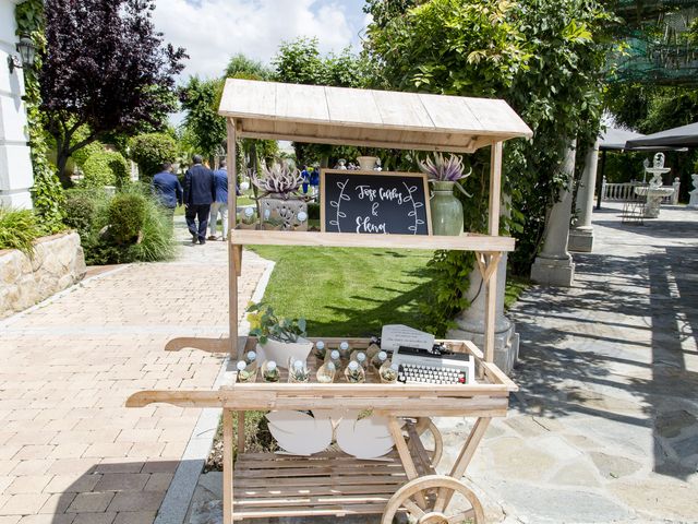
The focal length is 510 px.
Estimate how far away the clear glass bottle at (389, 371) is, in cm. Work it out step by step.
Edge pixels: (388, 360), (388, 383)
Physical size: about 11.3 cm
Size in pixels = 383 - 360 = 23 px
Depth = focal length * physical size / size in pixels = 510 * 11.3 / 23 = 250.6 cm
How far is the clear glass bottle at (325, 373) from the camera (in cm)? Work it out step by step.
Edge pixels: (328, 360), (328, 383)
Physical size: about 11.7 cm
Size in pixels = 383 - 360 = 23 px
Depth = focal length * physical size / size in pixels = 510 * 11.7 / 23 = 259.4 cm
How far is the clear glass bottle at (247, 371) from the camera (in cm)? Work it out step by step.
Edge pixels: (244, 360), (244, 382)
Physical size: about 10.3 cm
Size in pixels = 382 - 360 = 22 px
Depth = focal length * physical size / size in pixels = 510 * 10.3 / 22 = 238.8 cm
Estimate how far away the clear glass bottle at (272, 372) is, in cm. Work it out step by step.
Edge pixels: (271, 360), (271, 382)
Physical size: about 10.3 cm
Size in pixels = 382 - 360 = 22 px
Depth = focal length * physical size / size in pixels = 510 * 10.3 / 22 = 238.8 cm
